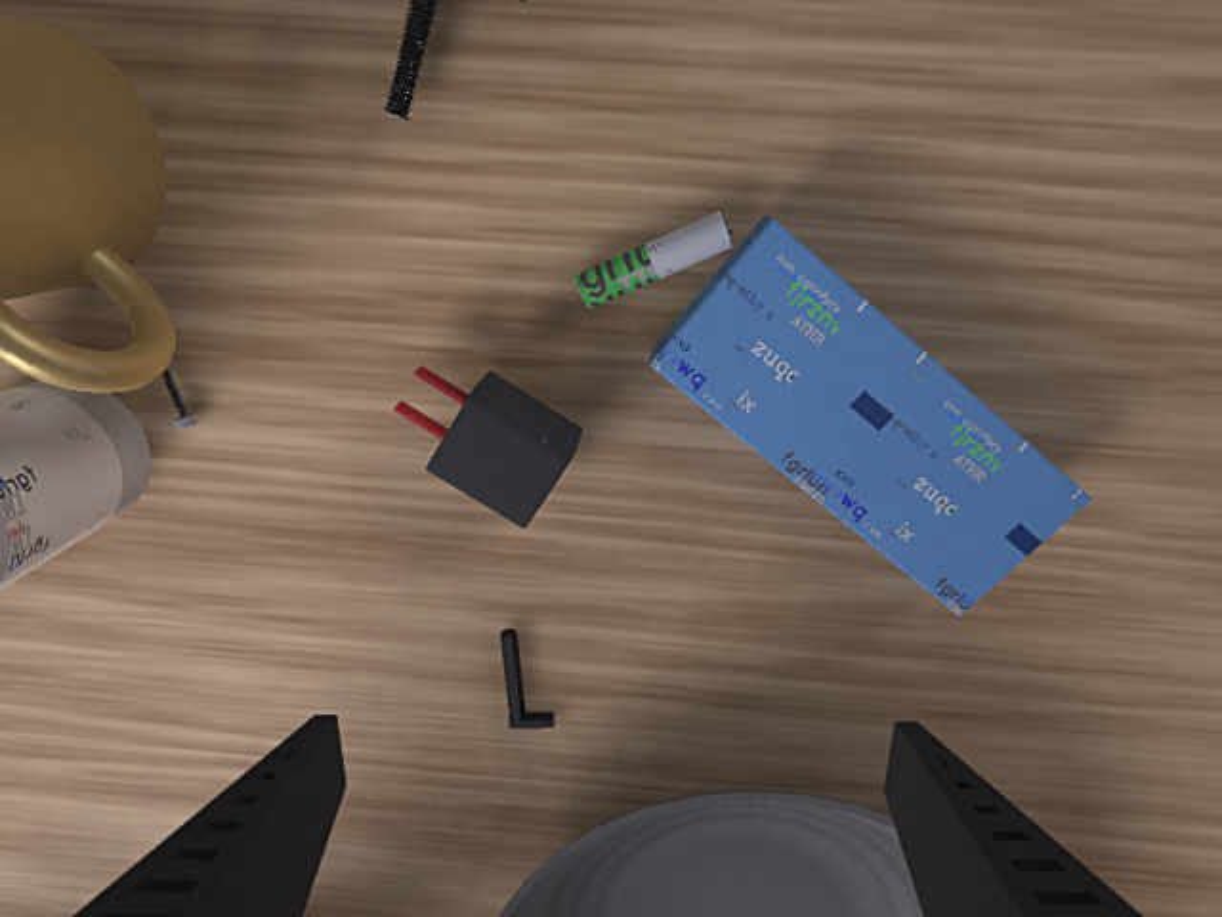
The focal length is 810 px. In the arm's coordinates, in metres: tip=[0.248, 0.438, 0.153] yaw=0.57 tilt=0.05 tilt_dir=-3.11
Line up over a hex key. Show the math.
Hex key: at (516, 686)
Where the gripper would land: (635, 483)
Offset right in the image ≈ -0.040 m
Offset up in the image ≈ -0.073 m
Image right, in the arm's axes = (cos(yaw), sin(yaw)) = (cos(0.57), sin(0.57)) = (0.842, 0.540)
Image up, in the arm's axes = (-sin(yaw), cos(yaw)) = (-0.540, 0.842)
Move = offset right × image right + offset up × image up = -0.040 × (0.842, 0.540) + (-0.073) × (-0.540, 0.842) = (0.006, -0.083) m
Goal = tip + move = (0.248, 0.438) + (0.006, -0.083) = (0.254, 0.355) m
Distance to move = √(0.006² + (-0.083)²) = 0.083 m
Lined up before moving (within 0.02 m)? 0.083 ≥ 0.02, so no
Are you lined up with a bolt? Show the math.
Bolt: at (411, 58)
Where the gripper would land: (635, 483)
Offset right in the image ≈ -0.058 m
Offset up in the image ≈ 0.120 m
Image right, in the arm's axes = (cos(yaw), sin(yaw)) = (cos(0.57), sin(0.57)) = (0.842, 0.540)
Image up, in the arm's axes = (-sin(yaw), cos(yaw)) = (-0.540, 0.842)
Move = offset right × image right + offset up × image up = -0.058 × (0.842, 0.540) + 0.120 × (-0.540, 0.842) = (-0.114, 0.070) m
Goal = tip + move = (0.248, 0.438) + (-0.114, 0.070) = (0.134, 0.508) m
Distance to move = √((-0.114)² + 0.070²) = 0.134 m
Lined up (within 0.02 m)? 0.134 ≥ 0.02, so no
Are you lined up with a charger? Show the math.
Charger: at (499, 446)
Where the gripper would land: (635, 483)
Offset right in the image ≈ -0.036 m
Offset up in the image ≈ 0.021 m
Image right, in the arm's axes = (cos(yaw), sin(yaw)) = (cos(0.57), sin(0.57)) = (0.842, 0.540)
Image up, in the arm's axes = (-sin(yaw), cos(yaw)) = (-0.540, 0.842)
Move = offset right × image right + offset up × image up = -0.036 × (0.842, 0.540) + 0.021 × (-0.540, 0.842) = (-0.042, -0.002) m
Goal = tip + move = (0.248, 0.438) + (-0.042, -0.002) = (0.206, 0.436) m
Distance to move = √((-0.042)² + (-0.002)²) = 0.042 m
Lined up (within 0.02 m)? 0.042 ≥ 0.02, so no
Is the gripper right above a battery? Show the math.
Battery: at (653, 260)
Where the gripper would land: (635, 483)
Offset right in the image ≈ 0.005 m
Offset up in the image ≈ 0.071 m
Image right, in the arm's axes = (cos(yaw), sin(yaw)) = (cos(0.57), sin(0.57)) = (0.842, 0.540)
Image up, in the arm's axes = (-sin(yaw), cos(yaw)) = (-0.540, 0.842)
Move = offset right × image right + offset up × image up = 0.005 × (0.842, 0.540) + 0.071 × (-0.540, 0.842) = (-0.034, 0.062) m
Goal = tip + move = (0.248, 0.438) + (-0.034, 0.062) = (0.214, 0.500) m
Distance to move = √((-0.034)² + 0.062²) = 0.071 m
Lined up (within 0.02 m)? 0.071 ≥ 0.02, so no
